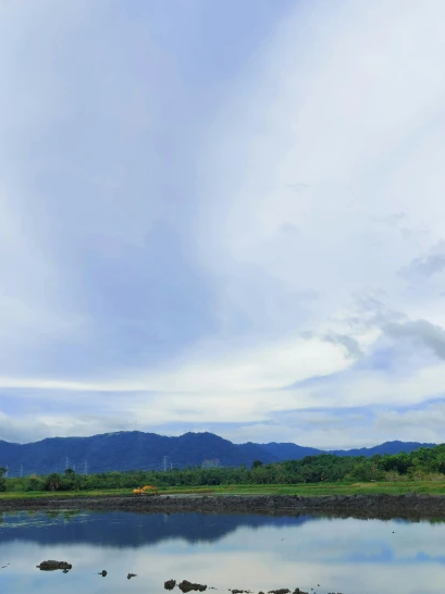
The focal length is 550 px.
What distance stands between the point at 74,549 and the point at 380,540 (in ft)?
62.8

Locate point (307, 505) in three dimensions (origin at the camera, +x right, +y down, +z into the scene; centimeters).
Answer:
(849, 2100, 5448)

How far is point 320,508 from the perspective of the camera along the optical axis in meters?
52.3

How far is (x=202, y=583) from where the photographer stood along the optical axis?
24.3m

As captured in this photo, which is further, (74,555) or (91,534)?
(91,534)

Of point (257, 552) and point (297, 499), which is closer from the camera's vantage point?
point (257, 552)

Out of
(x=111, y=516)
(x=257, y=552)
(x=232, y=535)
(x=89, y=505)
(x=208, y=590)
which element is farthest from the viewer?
(x=89, y=505)

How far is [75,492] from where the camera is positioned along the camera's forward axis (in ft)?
257

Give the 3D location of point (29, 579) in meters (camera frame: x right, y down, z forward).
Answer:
(-9.49, 13.95, 26.40)

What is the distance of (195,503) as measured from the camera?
6027 cm

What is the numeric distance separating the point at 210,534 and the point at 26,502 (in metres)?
37.8

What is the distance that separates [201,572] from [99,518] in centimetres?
2758

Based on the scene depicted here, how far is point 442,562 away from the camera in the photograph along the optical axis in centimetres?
2646

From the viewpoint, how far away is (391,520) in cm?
4212

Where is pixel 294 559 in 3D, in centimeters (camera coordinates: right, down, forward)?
(378, 1393, 2860)

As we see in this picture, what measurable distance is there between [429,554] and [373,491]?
30859 mm

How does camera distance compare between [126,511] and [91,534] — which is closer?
[91,534]

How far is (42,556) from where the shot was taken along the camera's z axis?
3223cm

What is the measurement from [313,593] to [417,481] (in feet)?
165

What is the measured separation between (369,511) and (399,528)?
36.8 feet

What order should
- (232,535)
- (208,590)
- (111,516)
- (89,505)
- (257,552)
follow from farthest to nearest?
1. (89,505)
2. (111,516)
3. (232,535)
4. (257,552)
5. (208,590)

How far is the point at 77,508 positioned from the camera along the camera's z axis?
60864 mm

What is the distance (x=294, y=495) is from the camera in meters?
57.4
